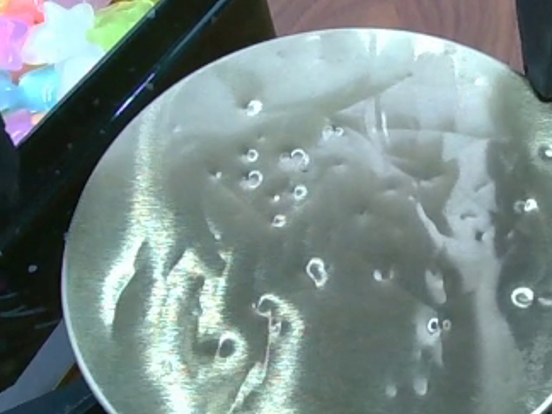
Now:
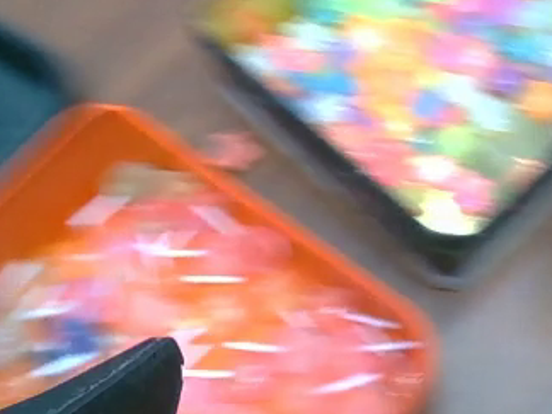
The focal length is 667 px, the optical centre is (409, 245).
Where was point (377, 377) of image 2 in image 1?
out of view
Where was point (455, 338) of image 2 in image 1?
out of view
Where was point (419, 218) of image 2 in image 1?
out of view
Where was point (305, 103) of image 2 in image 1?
out of view
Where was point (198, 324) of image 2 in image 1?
out of view
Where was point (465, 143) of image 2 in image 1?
out of view
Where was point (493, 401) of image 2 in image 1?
out of view
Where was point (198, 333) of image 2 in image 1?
out of view
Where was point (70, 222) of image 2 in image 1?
out of view
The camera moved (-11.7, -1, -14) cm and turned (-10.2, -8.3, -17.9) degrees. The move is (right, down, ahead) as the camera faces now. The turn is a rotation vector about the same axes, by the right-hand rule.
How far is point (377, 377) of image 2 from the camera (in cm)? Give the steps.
In image 1: out of view, so can't triangulate
Depth by eye ≈ 27.4 cm
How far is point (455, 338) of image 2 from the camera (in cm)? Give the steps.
In image 1: out of view, so can't triangulate
Depth by eye ≈ 29.1 cm
